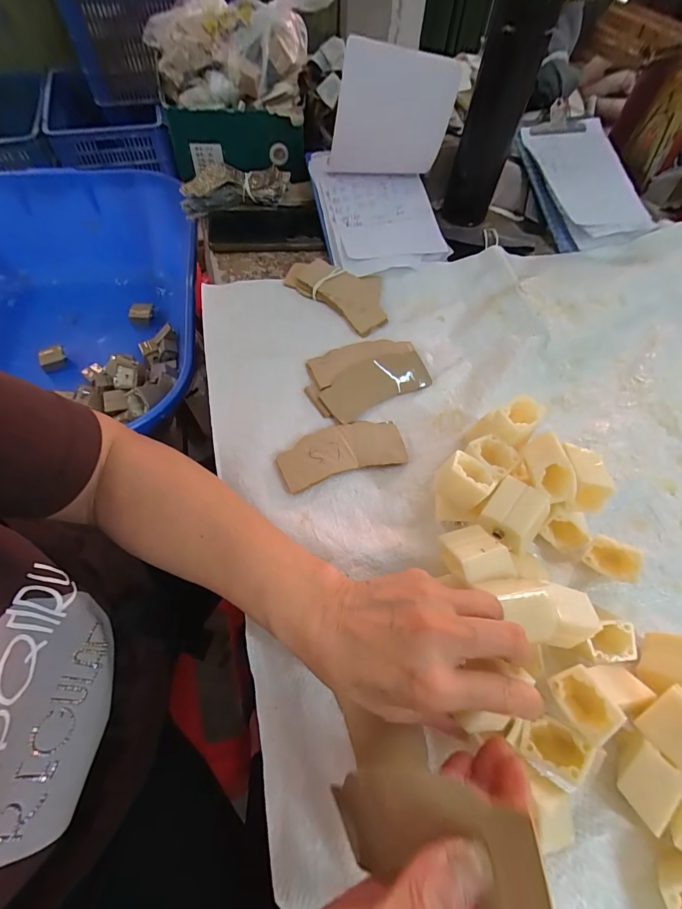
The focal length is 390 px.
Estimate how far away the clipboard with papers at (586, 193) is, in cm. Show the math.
Opposite edges: (540, 125), (593, 249)
Real size ≈ 19.6 cm
Size in the image = √((593 - 540)² + (249 - 125)²) = 135 px
Distance = focal length × real size / size in the image = 390 × 19.6 / 135 = 56.6 cm
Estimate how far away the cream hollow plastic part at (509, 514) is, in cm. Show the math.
Opposite edges: (544, 491), (509, 549)
Real size ≈ 4.7 cm
Size in the image = √((544 - 509)² + (549 - 491)²) = 68 px
Distance = focal length × real size / size in the image = 390 × 4.7 / 68 = 27.0 cm
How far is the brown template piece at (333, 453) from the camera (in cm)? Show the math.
Opposite edges: (276, 470), (401, 435)
Real size ≈ 11.5 cm
Size in the image = √((401 - 276)² + (470 - 435)²) = 130 px
Distance = focal length × real size / size in the image = 390 × 11.5 / 130 = 34.5 cm
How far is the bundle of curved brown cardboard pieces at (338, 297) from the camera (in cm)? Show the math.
Opposite edges: (296, 263), (386, 323)
Real size ≈ 12.5 cm
Size in the image = √((386 - 296)² + (323 - 263)²) = 108 px
Distance = focal length × real size / size in the image = 390 × 12.5 / 108 = 45.1 cm
